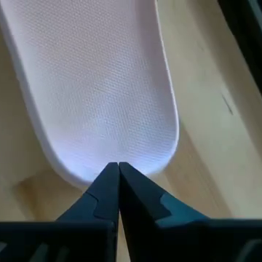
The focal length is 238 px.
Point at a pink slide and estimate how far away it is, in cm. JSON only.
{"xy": [94, 87], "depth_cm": 13.5}
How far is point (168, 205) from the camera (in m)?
0.066
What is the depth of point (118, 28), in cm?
13.9
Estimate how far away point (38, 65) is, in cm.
12.8
